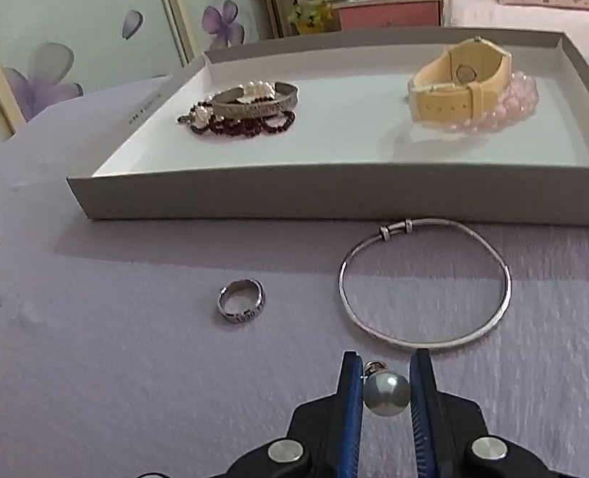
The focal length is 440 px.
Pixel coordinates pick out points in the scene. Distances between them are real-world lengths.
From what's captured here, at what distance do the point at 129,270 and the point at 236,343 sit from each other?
9.0 centimetres

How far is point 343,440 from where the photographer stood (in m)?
0.075

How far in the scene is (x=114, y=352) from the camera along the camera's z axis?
0.193 m

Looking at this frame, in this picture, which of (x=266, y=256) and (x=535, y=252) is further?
(x=266, y=256)

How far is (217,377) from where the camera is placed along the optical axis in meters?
0.170

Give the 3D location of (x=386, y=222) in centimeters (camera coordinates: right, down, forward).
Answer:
(4.4, -0.8, 21.0)

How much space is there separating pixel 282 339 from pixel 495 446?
0.116 meters

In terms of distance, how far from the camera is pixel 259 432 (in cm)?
14.7

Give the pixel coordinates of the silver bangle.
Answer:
[424, 282]

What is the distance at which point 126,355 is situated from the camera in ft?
0.623

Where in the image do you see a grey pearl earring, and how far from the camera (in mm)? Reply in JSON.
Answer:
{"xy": [385, 394], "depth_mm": 108}

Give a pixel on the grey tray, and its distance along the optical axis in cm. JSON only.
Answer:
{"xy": [358, 200], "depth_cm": 20.3}

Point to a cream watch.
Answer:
[459,85]

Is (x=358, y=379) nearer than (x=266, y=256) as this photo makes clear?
Yes

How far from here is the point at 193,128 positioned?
1.114ft

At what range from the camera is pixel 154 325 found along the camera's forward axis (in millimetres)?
199

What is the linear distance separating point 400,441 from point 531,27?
1.456 m

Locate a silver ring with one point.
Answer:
(241,301)

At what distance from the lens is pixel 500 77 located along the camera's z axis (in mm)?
236

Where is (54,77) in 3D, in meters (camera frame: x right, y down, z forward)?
(-0.649, -0.414, 0.987)

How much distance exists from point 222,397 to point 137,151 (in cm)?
23.0

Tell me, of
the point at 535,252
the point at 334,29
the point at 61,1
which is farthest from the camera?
the point at 334,29
